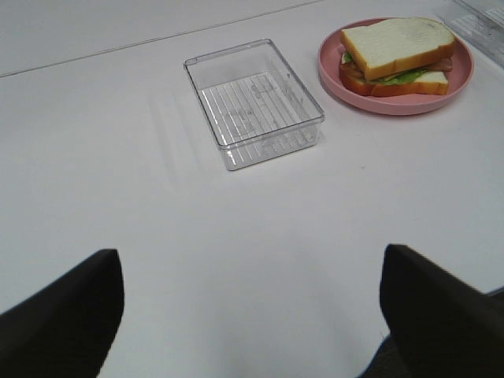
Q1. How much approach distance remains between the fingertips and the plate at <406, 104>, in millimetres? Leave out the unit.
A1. 387

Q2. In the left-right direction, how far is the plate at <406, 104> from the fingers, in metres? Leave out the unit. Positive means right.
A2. 0.202

